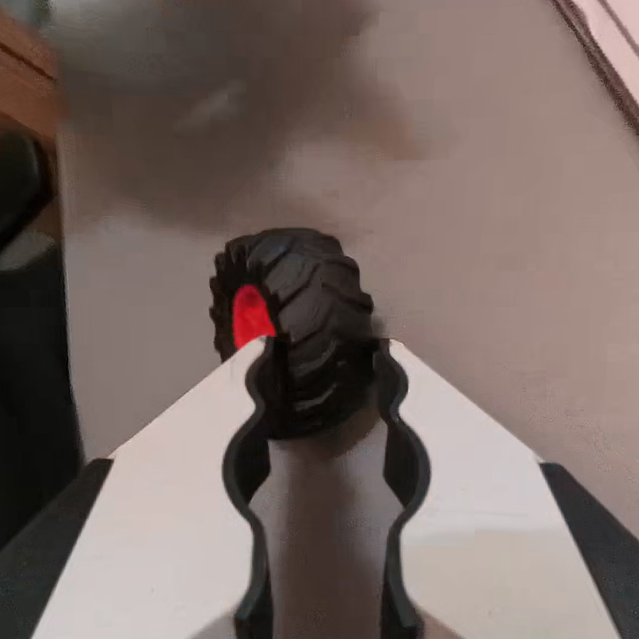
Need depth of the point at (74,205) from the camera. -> 0.285 m
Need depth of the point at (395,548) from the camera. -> 0.074 m
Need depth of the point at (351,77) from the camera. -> 0.208 m
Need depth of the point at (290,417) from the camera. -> 0.150 m
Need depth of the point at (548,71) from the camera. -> 0.169 m
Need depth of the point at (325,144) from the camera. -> 0.208 m
